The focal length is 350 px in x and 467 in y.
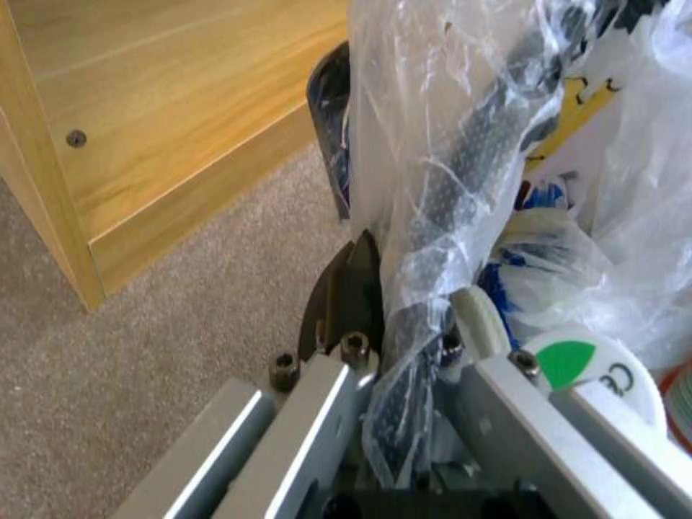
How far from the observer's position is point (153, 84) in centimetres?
35.3

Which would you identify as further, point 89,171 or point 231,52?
point 231,52

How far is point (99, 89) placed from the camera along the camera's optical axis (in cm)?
32.8

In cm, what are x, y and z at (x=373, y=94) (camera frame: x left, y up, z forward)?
(-0.9, 4.2, 11.6)

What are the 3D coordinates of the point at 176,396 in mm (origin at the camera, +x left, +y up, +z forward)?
(165, -99, 343)

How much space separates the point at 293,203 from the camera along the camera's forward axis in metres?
0.472

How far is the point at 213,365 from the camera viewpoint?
0.366 metres

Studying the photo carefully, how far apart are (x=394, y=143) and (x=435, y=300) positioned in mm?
38

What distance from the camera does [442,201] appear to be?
0.322 ft

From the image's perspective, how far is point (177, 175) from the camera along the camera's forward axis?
0.324m

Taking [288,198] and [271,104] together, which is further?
[288,198]

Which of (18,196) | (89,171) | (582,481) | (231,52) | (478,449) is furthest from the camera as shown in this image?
(231,52)

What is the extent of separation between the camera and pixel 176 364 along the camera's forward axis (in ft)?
1.156

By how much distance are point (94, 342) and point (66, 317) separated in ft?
0.103

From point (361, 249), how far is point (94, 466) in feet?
1.042

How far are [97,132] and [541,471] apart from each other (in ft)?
1.219

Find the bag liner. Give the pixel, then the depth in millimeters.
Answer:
(462, 143), 97 millimeters

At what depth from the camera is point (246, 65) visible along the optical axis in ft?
1.352
